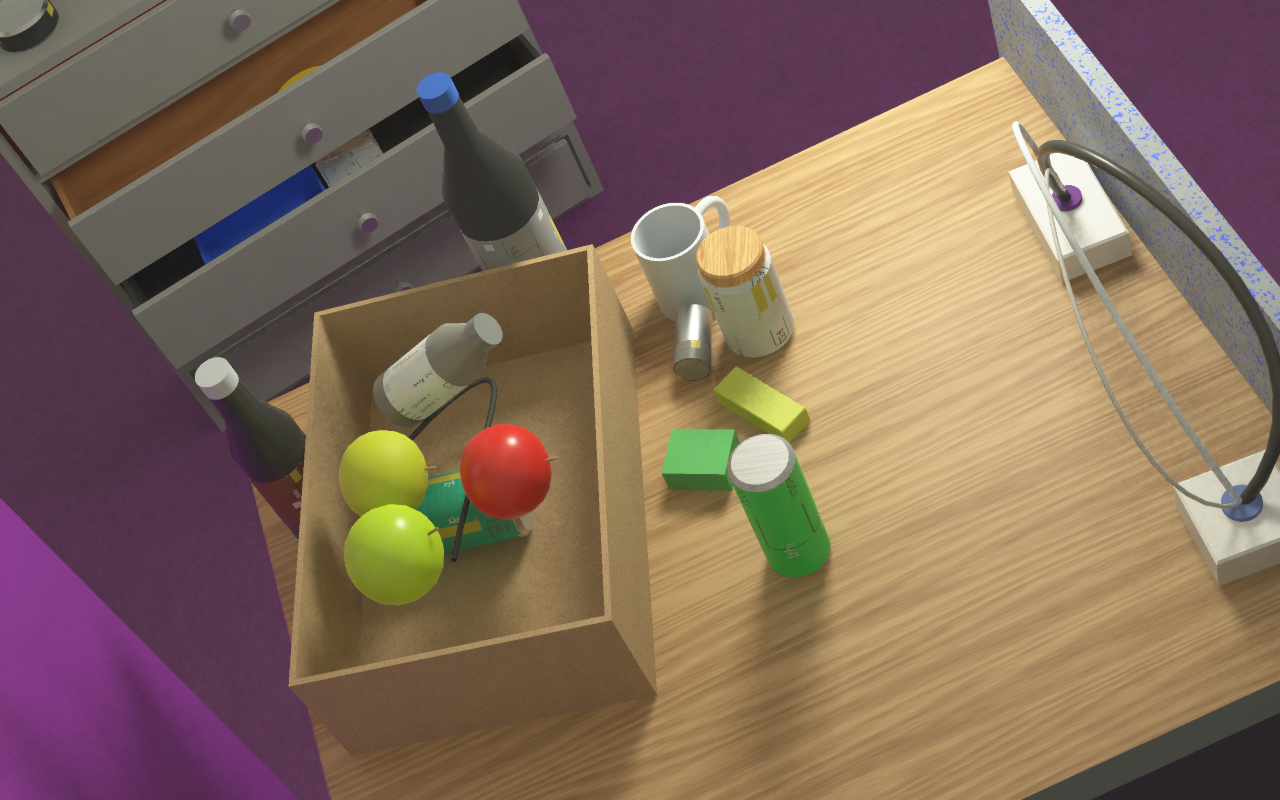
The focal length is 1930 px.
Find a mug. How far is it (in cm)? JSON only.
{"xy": [670, 240], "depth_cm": 174.7}
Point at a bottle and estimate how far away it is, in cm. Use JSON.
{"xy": [487, 185], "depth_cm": 162.3}
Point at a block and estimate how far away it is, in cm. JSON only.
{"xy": [761, 404], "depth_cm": 163.8}
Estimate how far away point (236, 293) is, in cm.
260.5
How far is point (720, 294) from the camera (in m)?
1.63
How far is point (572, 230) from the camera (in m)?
3.00
